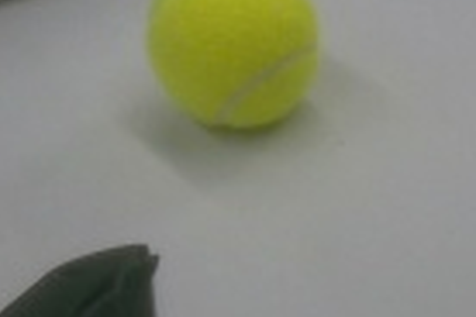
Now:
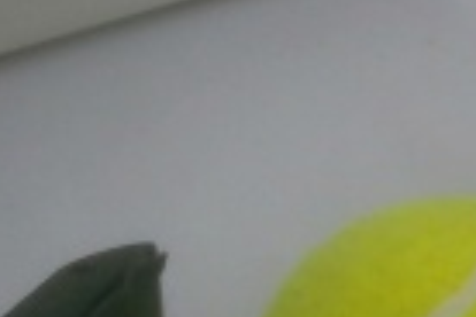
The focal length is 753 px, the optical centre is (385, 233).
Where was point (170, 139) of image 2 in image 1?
[107, 17]
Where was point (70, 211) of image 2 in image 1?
[61, 45]
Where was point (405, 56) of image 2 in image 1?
out of view
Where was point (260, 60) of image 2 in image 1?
out of view
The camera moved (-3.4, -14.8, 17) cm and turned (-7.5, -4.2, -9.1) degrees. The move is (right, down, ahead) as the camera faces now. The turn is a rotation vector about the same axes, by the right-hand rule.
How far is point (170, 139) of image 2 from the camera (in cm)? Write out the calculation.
In image 1: (107, 17)
Lens distortion: small
With the camera's turn undone = (107, 17) rotated by (7.5, 4.2, 9.1) degrees = (202, -127)
Parallax in y = -127 − 139 = -266 px
Pixels from centre = -127 − 233 = -360 px
Depth = (focal length × move down − pixels from centre × move ahead) / parallax = (753 × (-14.8) − (-360) × 17) / (-266) = (-11144.4 − (-6120)) / (-266) = -5024.4 / (-266) = 18.9 cm
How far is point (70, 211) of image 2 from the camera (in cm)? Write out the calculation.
In image 1: (61, 45)
Lens distortion: small
With the camera's turn undone = (61, 45) rotated by (7.5, 4.2, 9.1) degrees = (153, -103)
Parallax in y = -103 − 211 = -314 px
Pixels from centre = -103 − 233 = -336 px
Depth = (focal length × move down − pixels from centre × move ahead) / parallax = (753 × (-14.8) − (-336) × 17) / (-314) = (-11144.4 − (-5712)) / (-314) = -5432.4 / (-314) = 17.3 cm
